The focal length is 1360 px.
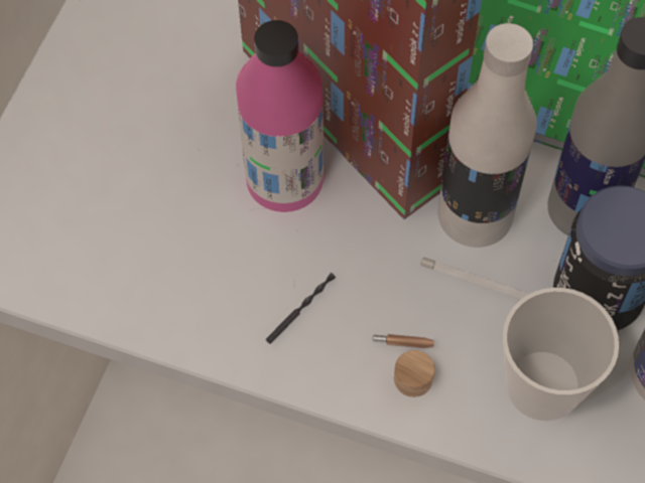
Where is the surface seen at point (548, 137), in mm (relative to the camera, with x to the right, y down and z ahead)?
(183, -84, 1093)

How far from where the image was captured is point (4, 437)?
1500 millimetres

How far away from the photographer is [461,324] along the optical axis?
1.03m

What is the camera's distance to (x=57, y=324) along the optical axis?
3.383 feet

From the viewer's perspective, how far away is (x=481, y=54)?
112.6 centimetres

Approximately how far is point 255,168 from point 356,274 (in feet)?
0.37

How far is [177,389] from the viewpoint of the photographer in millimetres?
1778

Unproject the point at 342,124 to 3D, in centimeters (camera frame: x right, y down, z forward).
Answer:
(1.5, -9.1, 105.7)

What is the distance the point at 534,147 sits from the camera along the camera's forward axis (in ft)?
3.61

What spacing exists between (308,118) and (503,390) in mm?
249

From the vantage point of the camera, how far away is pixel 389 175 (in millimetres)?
1039

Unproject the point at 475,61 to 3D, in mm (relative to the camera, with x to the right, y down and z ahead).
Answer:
(127, -149, 1123)

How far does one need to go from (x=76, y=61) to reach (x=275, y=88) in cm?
27.0

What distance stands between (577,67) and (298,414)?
1.227 ft

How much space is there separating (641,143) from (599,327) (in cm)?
13.3

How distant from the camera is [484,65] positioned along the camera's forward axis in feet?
2.91

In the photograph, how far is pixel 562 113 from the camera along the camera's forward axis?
1.10 m
